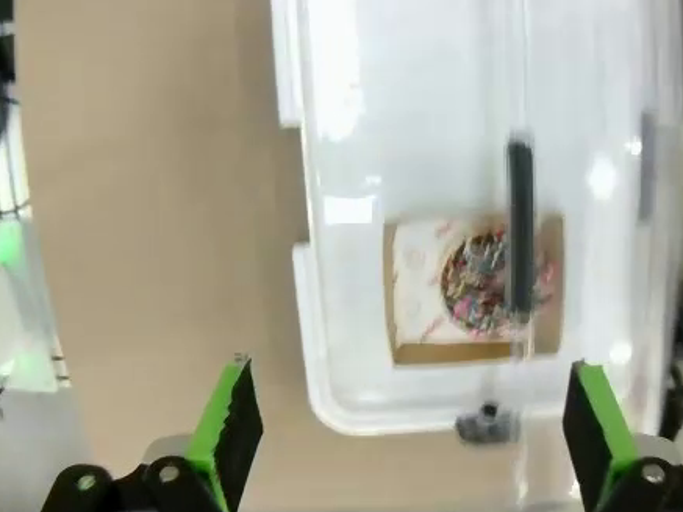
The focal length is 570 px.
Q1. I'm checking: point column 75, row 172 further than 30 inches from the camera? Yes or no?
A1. no

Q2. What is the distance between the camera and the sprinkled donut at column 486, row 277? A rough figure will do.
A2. 17 inches, roughly.

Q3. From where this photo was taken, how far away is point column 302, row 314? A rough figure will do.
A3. Its depth is about 18 inches.

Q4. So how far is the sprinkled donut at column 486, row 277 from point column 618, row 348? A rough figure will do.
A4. 6 inches or so.

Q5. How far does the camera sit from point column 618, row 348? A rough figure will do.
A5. Maybe 19 inches.

